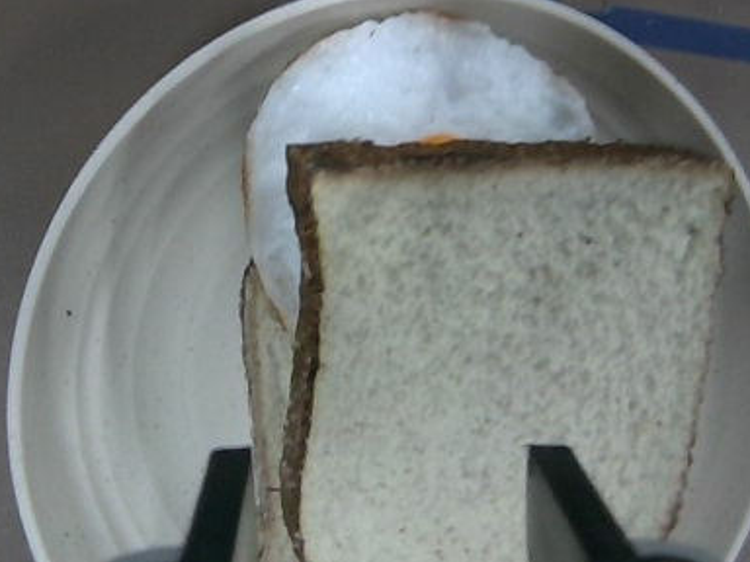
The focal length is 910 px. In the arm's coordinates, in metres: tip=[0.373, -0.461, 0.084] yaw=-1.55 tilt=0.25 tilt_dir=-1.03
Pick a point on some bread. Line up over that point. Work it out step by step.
Bread: at (506, 297)
Where the gripper would land: (337, 435)
Gap right in the image: about 0.039 m
Gap up in the image: about 0.029 m
Image right, in the arm's axes = (cos(yaw), sin(yaw)) = (cos(-1.55), sin(-1.55)) = (0.021, -1.000)
Image up, in the arm's axes = (-sin(yaw), cos(yaw)) = (1.000, 0.021)
Move = gap right * image right + gap up * image up = 0.039 * (0.021, -1.000) + 0.029 * (1.000, 0.021) = (0.030, -0.038) m
Goal = tip + move = (0.373, -0.461) + (0.030, -0.038) = (0.403, -0.499) m
Distance to move = sqrt(0.030^2 + (-0.038)^2) = 0.048 m
Lined up to begin with (within 0.02 m)? 0.048 >= 0.02, so no
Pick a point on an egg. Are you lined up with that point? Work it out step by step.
Egg: at (428, 77)
Where the gripper would land: (337, 435)
Gap right in the image: about 0.029 m
Gap up in the image: about 0.081 m
Image right, in the arm's axes = (cos(yaw), sin(yaw)) = (cos(-1.55), sin(-1.55)) = (0.021, -1.000)
Image up, in the arm's axes = (-sin(yaw), cos(yaw)) = (1.000, 0.021)
Move = gap right * image right + gap up * image up = 0.029 * (0.021, -1.000) + 0.081 * (1.000, 0.021) = (0.082, -0.027) m
Goal = tip + move = (0.373, -0.461) + (0.082, -0.027) = (0.455, -0.488) m
Distance to move = sqrt(0.082^2 + (-0.027)^2) = 0.086 m
Lined up (within 0.02 m)? 0.086 >= 0.02, so no
